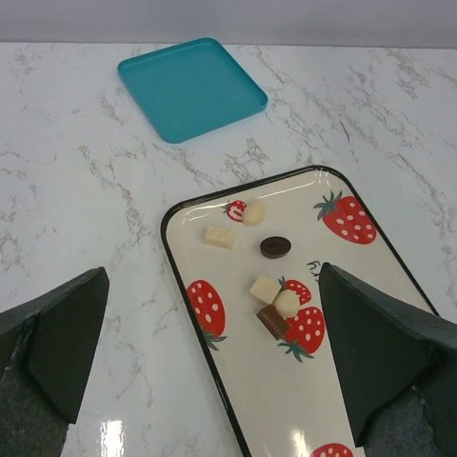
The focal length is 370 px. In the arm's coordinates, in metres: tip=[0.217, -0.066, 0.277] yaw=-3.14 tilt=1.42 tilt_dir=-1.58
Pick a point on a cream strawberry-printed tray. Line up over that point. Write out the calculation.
Cream strawberry-printed tray: at (192, 220)
Spot straight below the gripper: (189, 383)
Gap right in the image ≈ -0.002 m
Gap up in the image ≈ 0.190 m
Image right, in the arm's axes = (cos(yaw), sin(yaw)) = (cos(-3.14), sin(-3.14)) = (-1.000, -0.002)
Image up, in the arm's axes = (-sin(yaw), cos(yaw)) = (0.002, -1.000)
Move = gap right × image right + gap up × image up = -0.002 × (-1.000, -0.002) + 0.190 × (0.002, -1.000) = (0.002, -0.190) m
Goal = tip + move = (0.217, -0.066) + (0.002, -0.190) = (0.219, -0.256) m
Distance to move = √(0.002² + (-0.190)²) = 0.190 m
Lined up already (within 0.02 m)? 0.190 ≥ 0.02, so no
